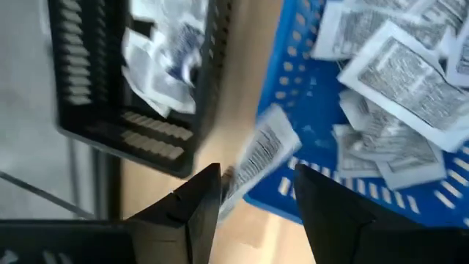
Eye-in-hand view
Camera frame vertical offset sign from the tool axis for the blue bin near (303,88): Up
estimated depth of the white packet near (393,72): 4.4 in
EE-frame vertical error the white packet near (393,72): Up by 1.8 in
the white packet near (393,72) side relative to gripper (left/right): Right
forward gap from the jaw tips along the tool axis to the blue bin: 2.0 in
the blue bin sideways distance from gripper: Right by 1.2 in
